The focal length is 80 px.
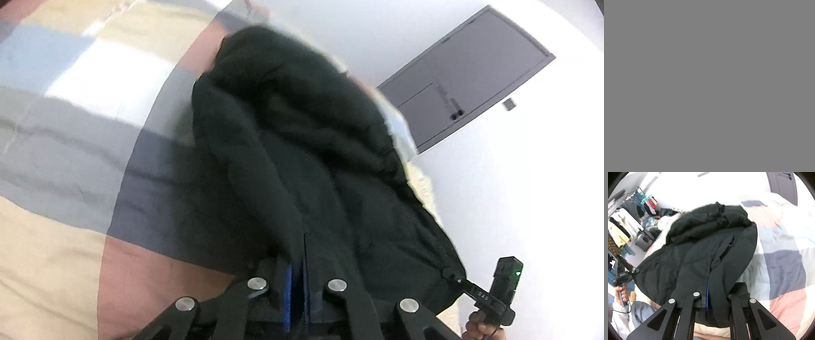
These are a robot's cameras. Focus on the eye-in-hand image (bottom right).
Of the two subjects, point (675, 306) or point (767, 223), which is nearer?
point (675, 306)

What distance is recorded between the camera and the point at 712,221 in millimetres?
313

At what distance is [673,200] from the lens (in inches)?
57.55

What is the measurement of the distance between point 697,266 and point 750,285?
0.570ft

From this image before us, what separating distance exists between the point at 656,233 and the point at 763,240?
86.42 inches

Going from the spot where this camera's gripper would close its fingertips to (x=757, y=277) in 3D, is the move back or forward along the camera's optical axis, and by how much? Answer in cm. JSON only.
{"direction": "forward", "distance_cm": 8.3}

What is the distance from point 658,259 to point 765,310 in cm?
45.3

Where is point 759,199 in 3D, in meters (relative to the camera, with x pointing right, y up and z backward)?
(0.442, 0.535, -0.461)

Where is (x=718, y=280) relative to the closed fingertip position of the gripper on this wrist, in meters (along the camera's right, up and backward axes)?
(0.008, 0.009, 0.033)

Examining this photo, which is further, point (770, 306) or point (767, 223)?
point (767, 223)

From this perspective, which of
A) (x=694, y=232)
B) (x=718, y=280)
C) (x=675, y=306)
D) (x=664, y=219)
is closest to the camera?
(x=675, y=306)

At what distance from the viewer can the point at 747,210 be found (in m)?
0.43

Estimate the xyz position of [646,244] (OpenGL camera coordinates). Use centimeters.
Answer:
(-169.1, 35.8, -156.6)

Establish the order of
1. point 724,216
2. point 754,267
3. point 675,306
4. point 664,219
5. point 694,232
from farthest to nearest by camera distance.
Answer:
1. point 664,219
2. point 694,232
3. point 724,216
4. point 754,267
5. point 675,306

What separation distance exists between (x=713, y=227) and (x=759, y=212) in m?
0.34

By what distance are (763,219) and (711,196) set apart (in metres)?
1.61

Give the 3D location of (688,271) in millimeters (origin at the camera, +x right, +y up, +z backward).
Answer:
(-73, -42, -250)

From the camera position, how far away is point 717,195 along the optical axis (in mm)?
1350

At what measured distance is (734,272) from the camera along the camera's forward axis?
4.17 inches

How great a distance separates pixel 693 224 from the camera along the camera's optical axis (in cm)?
33.9

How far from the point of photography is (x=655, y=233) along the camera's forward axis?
1.61m

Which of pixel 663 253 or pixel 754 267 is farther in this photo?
pixel 663 253

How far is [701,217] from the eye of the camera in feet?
1.08

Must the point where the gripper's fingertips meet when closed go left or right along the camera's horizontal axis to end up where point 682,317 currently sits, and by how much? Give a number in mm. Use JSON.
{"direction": "left", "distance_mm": 24}

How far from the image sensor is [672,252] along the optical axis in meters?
0.38

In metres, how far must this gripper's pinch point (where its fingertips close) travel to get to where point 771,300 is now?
0.19

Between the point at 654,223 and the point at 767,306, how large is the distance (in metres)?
2.42
